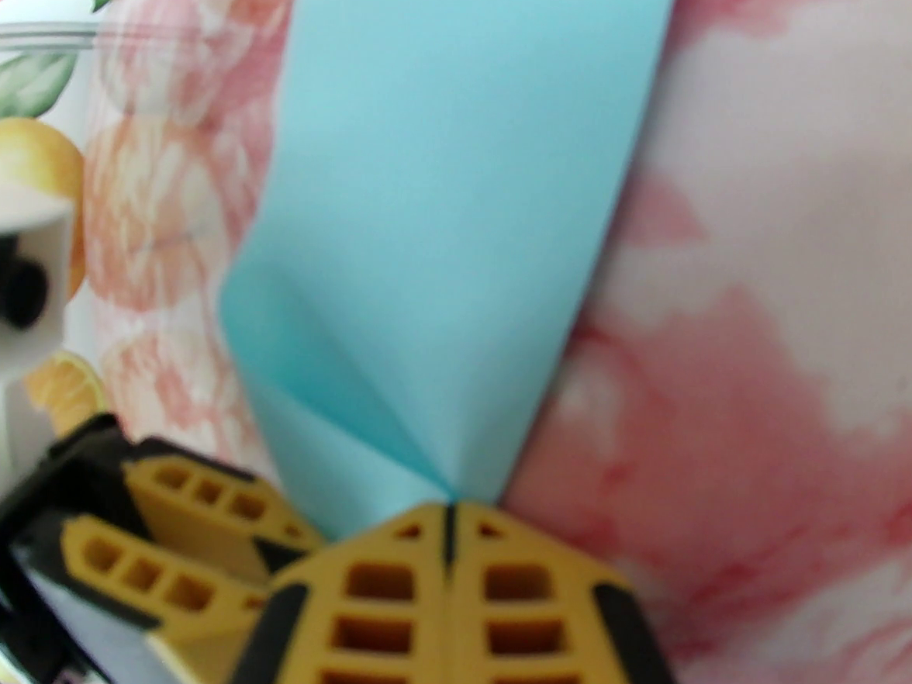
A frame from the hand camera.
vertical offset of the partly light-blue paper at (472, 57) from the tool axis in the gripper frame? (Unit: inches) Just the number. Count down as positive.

-3.2

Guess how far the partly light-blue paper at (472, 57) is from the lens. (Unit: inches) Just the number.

3.1

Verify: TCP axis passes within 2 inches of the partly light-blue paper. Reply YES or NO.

NO.

